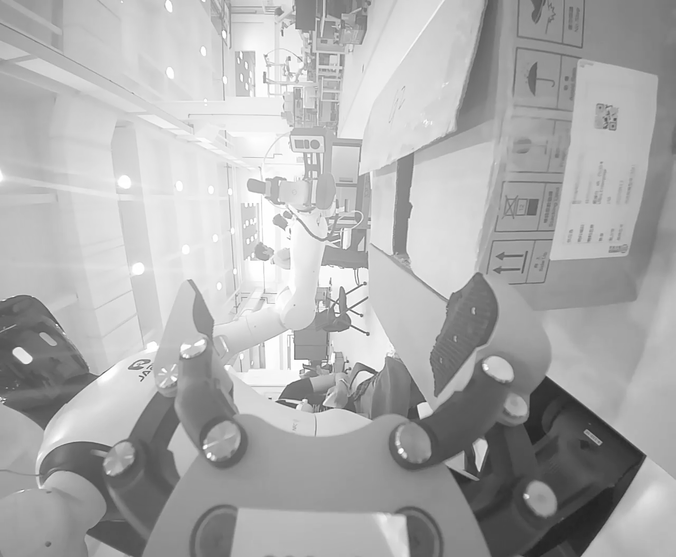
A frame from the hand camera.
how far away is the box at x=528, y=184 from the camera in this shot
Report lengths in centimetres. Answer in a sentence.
The image puts the box at x=528, y=184 at a depth of 15.0 centimetres.
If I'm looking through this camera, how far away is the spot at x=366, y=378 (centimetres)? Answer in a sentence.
Seen from the camera, the spot at x=366, y=378 lies at a depth of 137.4 centimetres.
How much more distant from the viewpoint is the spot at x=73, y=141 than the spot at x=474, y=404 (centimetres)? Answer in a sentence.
The depth gap between the spot at x=474, y=404 and the farther spot at x=73, y=141 is 346.1 centimetres.
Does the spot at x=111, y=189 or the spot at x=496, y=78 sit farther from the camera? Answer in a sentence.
When the spot at x=111, y=189 and the spot at x=496, y=78 are compared by camera distance, the farther is the spot at x=111, y=189.
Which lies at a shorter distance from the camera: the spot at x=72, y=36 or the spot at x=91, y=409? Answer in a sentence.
Measured from the camera, the closer of the spot at x=72, y=36 and the spot at x=91, y=409 is the spot at x=91, y=409.
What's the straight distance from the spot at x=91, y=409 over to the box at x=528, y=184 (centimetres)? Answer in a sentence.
The estimated distance from the box at x=528, y=184 to the spot at x=91, y=409 is 59.1 centimetres.
